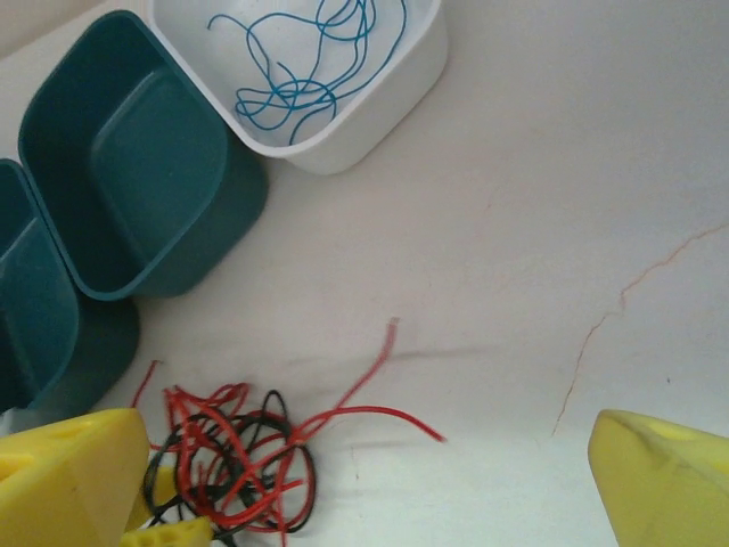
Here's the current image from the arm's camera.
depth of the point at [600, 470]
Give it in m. 0.091
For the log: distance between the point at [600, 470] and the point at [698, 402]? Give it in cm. 18.0
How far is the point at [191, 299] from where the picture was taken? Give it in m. 0.366
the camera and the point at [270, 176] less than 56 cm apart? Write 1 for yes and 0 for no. 1
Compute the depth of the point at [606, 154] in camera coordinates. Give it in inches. 10.3
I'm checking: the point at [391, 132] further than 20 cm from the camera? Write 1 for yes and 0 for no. 1
